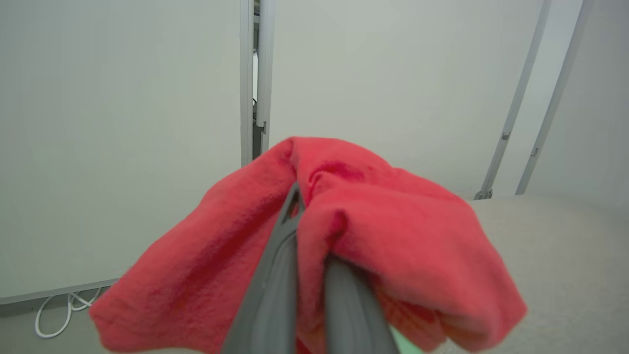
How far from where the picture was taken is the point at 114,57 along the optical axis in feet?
1.528

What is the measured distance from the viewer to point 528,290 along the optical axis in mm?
316

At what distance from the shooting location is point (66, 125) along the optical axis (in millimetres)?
471

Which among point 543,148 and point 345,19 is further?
point 543,148

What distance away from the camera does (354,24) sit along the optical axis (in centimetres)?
62.7

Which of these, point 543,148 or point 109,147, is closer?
point 109,147

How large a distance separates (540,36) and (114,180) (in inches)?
59.94

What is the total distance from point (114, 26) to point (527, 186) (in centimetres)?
149.6

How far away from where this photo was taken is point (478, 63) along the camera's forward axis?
2.751ft

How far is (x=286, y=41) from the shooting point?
0.583m

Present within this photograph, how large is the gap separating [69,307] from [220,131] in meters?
0.635

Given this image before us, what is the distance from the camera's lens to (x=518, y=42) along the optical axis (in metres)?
0.872

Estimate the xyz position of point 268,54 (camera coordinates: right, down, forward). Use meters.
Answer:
(-0.107, -0.294, 0.582)

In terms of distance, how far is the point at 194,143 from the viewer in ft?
1.933

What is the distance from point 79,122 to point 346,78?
0.633 meters

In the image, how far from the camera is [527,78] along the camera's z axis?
96.1cm

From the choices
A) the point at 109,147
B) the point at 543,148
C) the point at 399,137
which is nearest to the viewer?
the point at 109,147

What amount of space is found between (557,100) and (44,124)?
1576mm

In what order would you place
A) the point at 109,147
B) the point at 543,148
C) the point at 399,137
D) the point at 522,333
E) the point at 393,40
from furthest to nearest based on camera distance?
the point at 543,148
the point at 399,137
the point at 393,40
the point at 109,147
the point at 522,333

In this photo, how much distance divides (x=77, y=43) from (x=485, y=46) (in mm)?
1145

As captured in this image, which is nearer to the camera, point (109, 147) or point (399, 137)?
point (109, 147)

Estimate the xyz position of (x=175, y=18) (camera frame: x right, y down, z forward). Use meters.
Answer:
(-0.283, -0.325, 0.483)

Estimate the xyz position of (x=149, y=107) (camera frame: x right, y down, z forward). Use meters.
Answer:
(-0.360, -0.151, 0.523)
